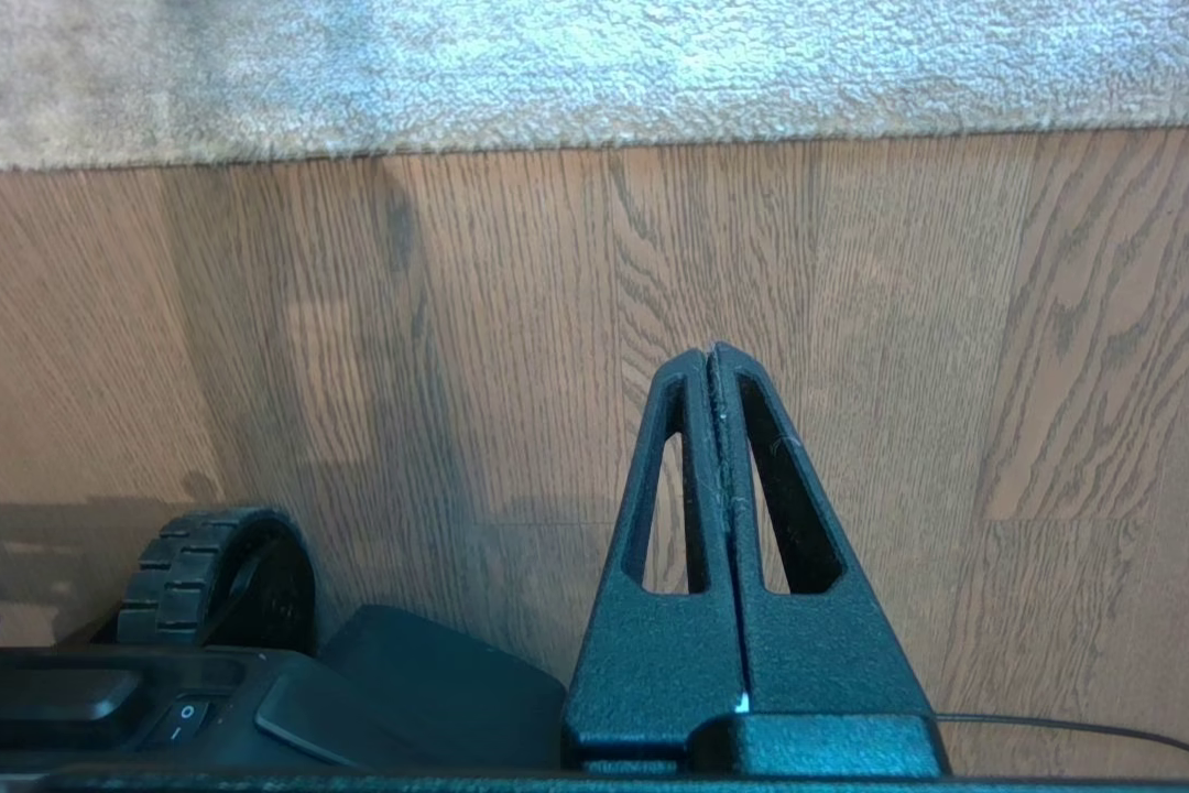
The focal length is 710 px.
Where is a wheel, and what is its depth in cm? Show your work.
Position in the image: (220, 587)
Opposite edges: (134, 573), (312, 580)
Span in pixels = √((312 − 134)² + (580 − 573)²) = 178 px
Physical span ≈ 11.8 cm
Distance from the camera = focal length × physical span ÷ span in pixels = 710 × 11.8 ÷ 178 = 47.1 cm
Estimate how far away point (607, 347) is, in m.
0.48
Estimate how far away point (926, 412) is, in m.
0.48
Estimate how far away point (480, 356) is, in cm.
48.5
